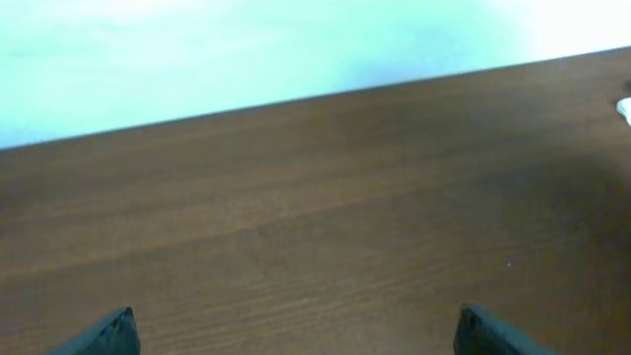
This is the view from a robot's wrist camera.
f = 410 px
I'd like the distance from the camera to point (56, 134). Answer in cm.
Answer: Approximately 43.5 cm.
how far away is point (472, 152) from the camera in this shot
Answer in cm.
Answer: Approximately 48.6 cm.
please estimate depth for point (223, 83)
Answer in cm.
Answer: Approximately 44.5 cm.
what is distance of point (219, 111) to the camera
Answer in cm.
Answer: Approximately 48.1 cm.
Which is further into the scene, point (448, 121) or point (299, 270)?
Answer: Point (448, 121).
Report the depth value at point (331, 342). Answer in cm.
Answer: Approximately 36.1 cm.
